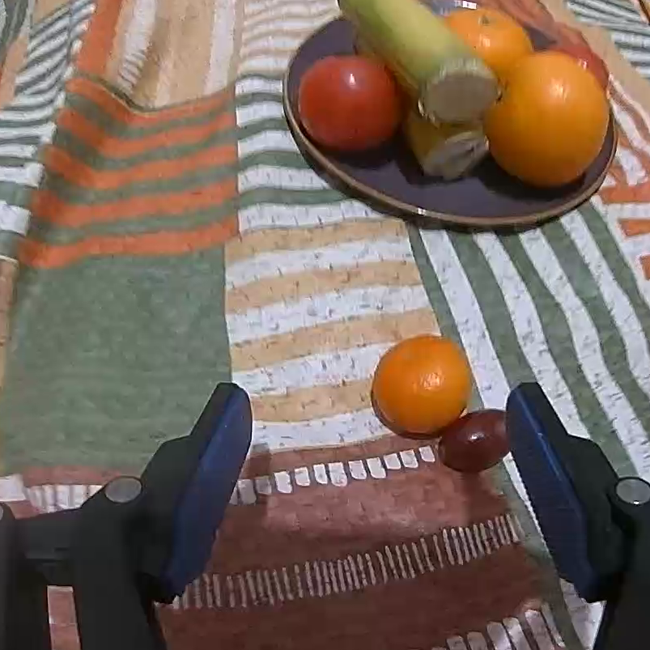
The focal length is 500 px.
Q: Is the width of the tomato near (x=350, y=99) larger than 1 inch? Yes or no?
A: yes
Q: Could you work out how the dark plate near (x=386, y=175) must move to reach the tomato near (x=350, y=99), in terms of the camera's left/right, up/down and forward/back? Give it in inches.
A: 0.7 inches to the left / 1.2 inches up / 1.1 inches back
